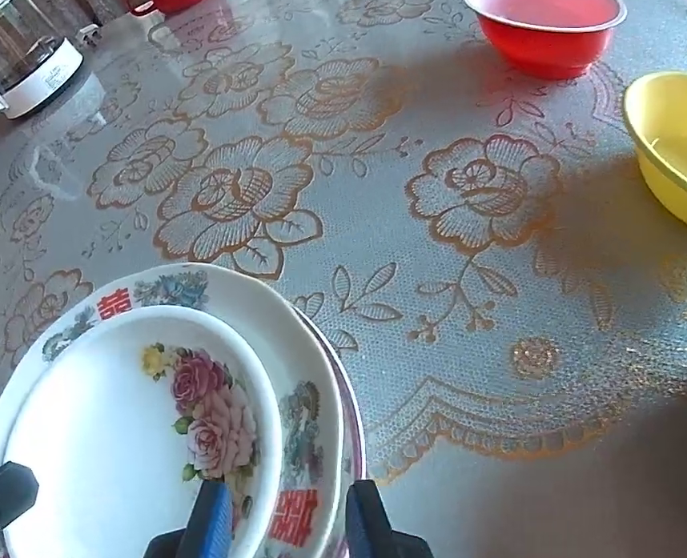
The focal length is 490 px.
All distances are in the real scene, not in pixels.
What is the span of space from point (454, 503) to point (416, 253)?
0.409ft

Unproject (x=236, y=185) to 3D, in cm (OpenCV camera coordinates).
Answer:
(-6.9, -6.3, 31.8)

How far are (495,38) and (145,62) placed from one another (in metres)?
0.388

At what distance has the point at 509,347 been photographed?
210 millimetres

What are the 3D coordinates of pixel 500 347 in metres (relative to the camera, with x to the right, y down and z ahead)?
(0.070, 0.029, 0.210)

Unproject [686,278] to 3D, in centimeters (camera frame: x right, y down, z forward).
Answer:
(17.3, -0.9, 20.5)

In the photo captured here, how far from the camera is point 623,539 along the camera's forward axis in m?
0.151

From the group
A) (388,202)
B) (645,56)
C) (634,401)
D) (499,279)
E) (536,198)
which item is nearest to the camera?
(634,401)

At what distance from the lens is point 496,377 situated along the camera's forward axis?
0.667 ft

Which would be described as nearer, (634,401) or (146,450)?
(634,401)

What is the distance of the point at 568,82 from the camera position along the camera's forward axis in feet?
0.995

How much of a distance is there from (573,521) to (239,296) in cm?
17.0

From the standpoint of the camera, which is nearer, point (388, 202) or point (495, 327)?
point (495, 327)

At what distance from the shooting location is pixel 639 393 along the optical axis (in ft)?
0.599

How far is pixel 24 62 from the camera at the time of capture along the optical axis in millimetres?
495

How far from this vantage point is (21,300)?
321 millimetres

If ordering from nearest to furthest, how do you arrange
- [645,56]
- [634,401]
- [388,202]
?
[634,401] < [388,202] < [645,56]

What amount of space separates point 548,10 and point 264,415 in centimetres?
35.5

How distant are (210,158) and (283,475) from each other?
0.251m

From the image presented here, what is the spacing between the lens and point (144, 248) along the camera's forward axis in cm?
30.8

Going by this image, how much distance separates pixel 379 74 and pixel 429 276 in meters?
0.191

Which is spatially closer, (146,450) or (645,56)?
(146,450)

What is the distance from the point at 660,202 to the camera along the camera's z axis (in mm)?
232
